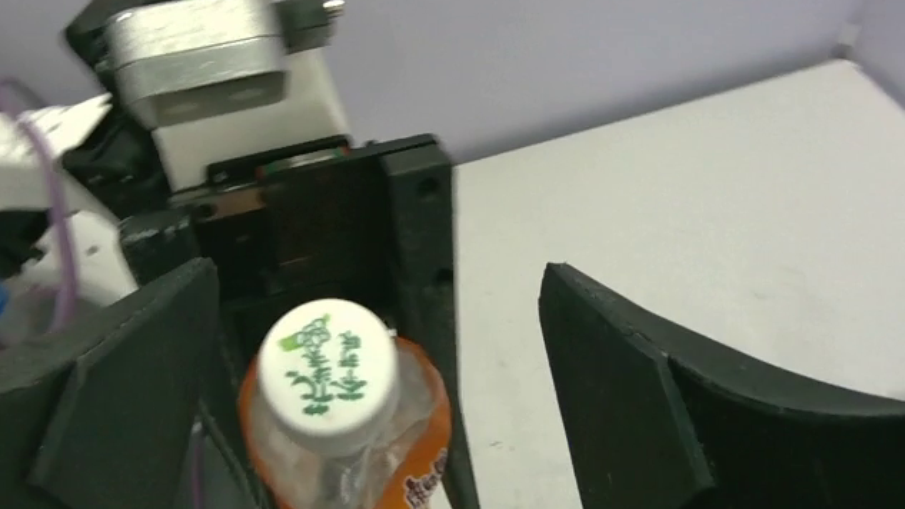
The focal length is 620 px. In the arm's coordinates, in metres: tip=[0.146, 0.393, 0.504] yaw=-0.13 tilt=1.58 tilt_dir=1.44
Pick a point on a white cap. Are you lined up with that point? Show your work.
White cap: pixel (329, 353)
Going straight down, the gripper lands at: (405, 344)
Offset right in the image ≈ -0.009 m
Offset up in the image ≈ -0.023 m
Image right, in the arm's axes = (cos(yaw), sin(yaw)) = (cos(-0.13), sin(-0.13)) = (0.992, -0.130)
Image up, in the arm's axes = (-sin(yaw), cos(yaw)) = (0.130, 0.992)
Move = offset right × image right + offset up × image up = -0.009 × (0.992, -0.130) + (-0.023) × (0.130, 0.992) = (-0.012, -0.022) m
Goal = tip + move = (0.146, 0.393) + (-0.012, -0.022) = (0.134, 0.371) m
Length of the move = √((-0.012)² + (-0.022)²) = 0.025 m
Lined up (within 0.02 m)? 0.025 ≥ 0.02, so no
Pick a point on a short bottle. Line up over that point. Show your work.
Short bottle: pixel (342, 396)
Going straight down, the gripper lands at: (405, 344)
Offset right in the image ≈ -0.006 m
Offset up in the image ≈ -0.032 m
Image right, in the arm's axes = (cos(yaw), sin(yaw)) = (cos(-0.13), sin(-0.13)) = (0.992, -0.130)
Image up, in the arm's axes = (-sin(yaw), cos(yaw)) = (0.130, 0.992)
Move = offset right × image right + offset up × image up = -0.006 × (0.992, -0.130) + (-0.032) × (0.130, 0.992) = (-0.010, -0.031) m
Goal = tip + move = (0.146, 0.393) + (-0.010, -0.031) = (0.136, 0.362) m
Length of the move = √((-0.010)² + (-0.031)²) = 0.033 m
Lined up before the move (within 0.02 m)? 0.033 ≥ 0.02, so no
